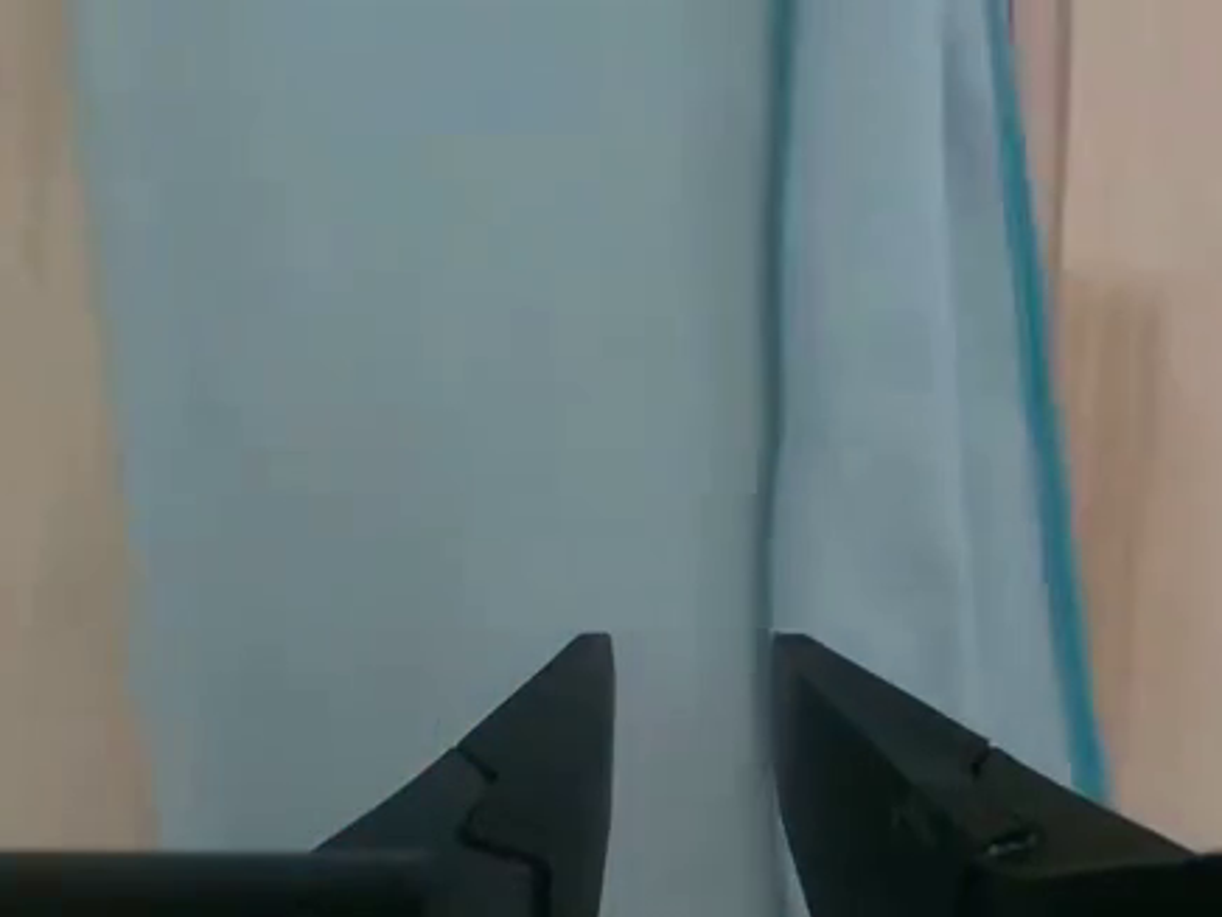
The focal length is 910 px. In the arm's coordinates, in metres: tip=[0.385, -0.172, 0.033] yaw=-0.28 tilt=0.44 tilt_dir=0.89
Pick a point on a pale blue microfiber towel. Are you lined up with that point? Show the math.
Pale blue microfiber towel: pixel (452, 248)
Spot straight below the gripper: (618, 633)
Gap right in the picture: about -0.029 m
Gap up in the picture: about 0.064 m
Picture right, in the arm's axes = (cos(yaw), sin(yaw)) = (cos(-0.28), sin(-0.28)) = (0.961, -0.276)
Picture up, in the arm's axes = (-sin(yaw), cos(yaw)) = (0.276, 0.961)
Move = gap right * picture right + gap up * picture up = -0.029 * (0.961, -0.276) + 0.064 * (0.276, 0.961) = (-0.010, 0.070) m
Goal = tip + move = (0.385, -0.172) + (-0.010, 0.070) = (0.375, -0.102) m
Length of the move = sqrt((-0.010)^2 + 0.070^2) = 0.071 m
Lined up (within 0.02 m)? 0.071 >= 0.02, so no
